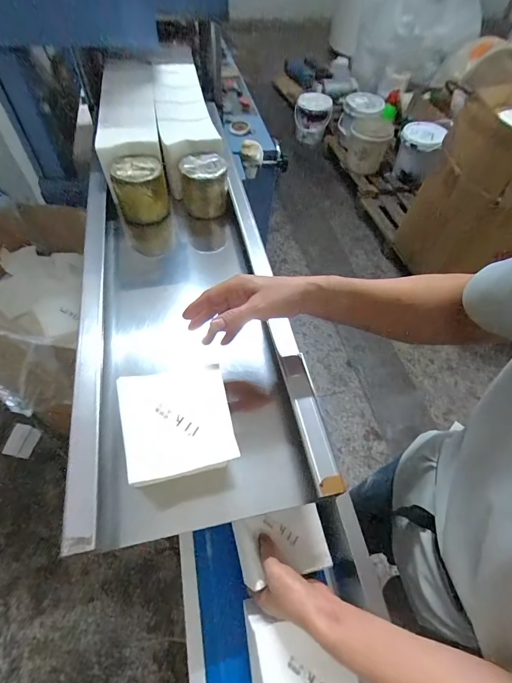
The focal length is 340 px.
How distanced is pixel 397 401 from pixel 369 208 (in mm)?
1304

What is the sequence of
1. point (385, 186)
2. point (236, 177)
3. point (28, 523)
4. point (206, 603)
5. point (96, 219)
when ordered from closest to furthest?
point (206, 603), point (96, 219), point (236, 177), point (28, 523), point (385, 186)

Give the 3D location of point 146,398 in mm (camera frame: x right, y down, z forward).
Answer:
(-124, 64, 381)

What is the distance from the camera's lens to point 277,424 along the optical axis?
64.0 centimetres

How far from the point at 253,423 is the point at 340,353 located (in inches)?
42.10

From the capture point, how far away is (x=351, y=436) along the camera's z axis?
4.660ft

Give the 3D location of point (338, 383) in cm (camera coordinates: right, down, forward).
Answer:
(38.6, 19.5, 156.9)

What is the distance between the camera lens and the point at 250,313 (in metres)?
0.393

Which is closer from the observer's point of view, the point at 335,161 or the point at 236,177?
the point at 236,177

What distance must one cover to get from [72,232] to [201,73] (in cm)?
61.5

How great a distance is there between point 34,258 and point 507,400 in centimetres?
117.5

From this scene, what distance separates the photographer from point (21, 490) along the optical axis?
49.29 inches

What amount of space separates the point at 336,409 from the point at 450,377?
1.863 feet

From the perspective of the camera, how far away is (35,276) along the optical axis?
0.996 meters

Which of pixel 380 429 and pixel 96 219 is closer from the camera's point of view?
pixel 96 219

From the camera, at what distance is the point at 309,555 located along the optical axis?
0.470 metres

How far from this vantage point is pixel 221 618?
509mm

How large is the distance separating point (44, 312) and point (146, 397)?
70.0 cm

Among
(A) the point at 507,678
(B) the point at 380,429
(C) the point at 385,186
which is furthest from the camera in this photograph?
(C) the point at 385,186

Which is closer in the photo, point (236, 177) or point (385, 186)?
point (236, 177)

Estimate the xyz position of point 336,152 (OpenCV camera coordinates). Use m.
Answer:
(0.539, -1.263, 2.254)

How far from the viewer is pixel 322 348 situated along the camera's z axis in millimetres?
1606

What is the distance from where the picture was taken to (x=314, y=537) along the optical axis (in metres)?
0.476
